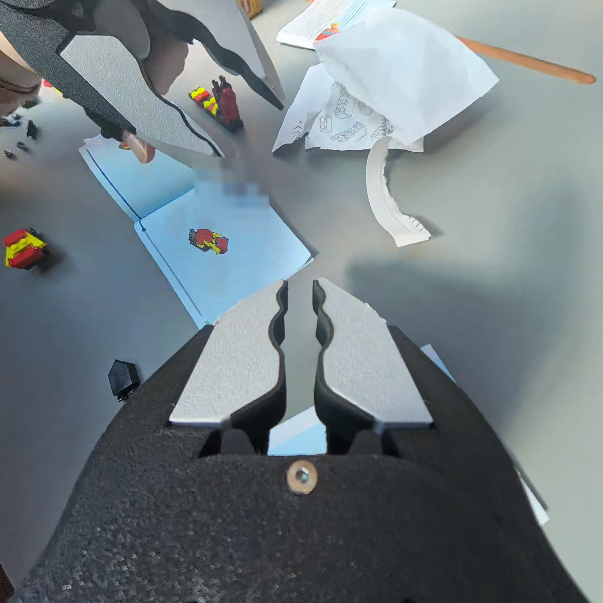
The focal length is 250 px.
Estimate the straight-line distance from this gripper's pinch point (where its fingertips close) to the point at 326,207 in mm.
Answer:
107

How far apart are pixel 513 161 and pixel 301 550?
307mm

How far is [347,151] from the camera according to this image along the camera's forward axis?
240mm

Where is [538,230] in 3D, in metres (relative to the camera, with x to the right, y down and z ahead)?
(0.184, -0.055, 0.197)

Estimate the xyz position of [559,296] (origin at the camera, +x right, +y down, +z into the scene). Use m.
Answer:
(0.180, -0.003, 0.177)

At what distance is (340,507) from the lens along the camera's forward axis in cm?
4.5

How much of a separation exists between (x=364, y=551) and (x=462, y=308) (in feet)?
0.581

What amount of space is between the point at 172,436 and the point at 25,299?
24.9cm

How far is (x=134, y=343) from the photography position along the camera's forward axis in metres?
0.188

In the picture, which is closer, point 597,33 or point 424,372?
point 424,372

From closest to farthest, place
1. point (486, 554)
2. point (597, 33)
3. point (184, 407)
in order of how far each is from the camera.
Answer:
point (486, 554) < point (184, 407) < point (597, 33)

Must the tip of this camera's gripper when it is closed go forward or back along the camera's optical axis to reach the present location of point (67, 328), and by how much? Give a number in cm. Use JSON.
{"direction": "forward", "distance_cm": 5.4}

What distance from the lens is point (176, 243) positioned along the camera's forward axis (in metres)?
0.215

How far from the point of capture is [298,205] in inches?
8.75

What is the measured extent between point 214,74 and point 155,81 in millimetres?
174

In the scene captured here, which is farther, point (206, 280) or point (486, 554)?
point (206, 280)

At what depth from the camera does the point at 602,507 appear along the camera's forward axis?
135 mm

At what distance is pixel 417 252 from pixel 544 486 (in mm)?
159

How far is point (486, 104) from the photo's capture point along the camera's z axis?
249mm

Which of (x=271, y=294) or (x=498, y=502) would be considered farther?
(x=271, y=294)

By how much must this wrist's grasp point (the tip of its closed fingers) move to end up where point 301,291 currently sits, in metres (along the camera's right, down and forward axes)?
(0.001, 0.003, 0.050)

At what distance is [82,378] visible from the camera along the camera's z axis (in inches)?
7.17

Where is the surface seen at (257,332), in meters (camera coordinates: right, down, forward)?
(-0.016, 0.011, 0.090)

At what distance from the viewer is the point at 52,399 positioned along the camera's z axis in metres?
0.178

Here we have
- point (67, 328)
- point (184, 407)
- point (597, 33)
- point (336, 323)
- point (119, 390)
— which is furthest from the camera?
point (597, 33)

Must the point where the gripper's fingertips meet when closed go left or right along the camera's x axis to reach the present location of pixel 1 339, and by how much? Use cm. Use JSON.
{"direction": "left", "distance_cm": 23.3}

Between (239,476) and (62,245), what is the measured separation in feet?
0.921
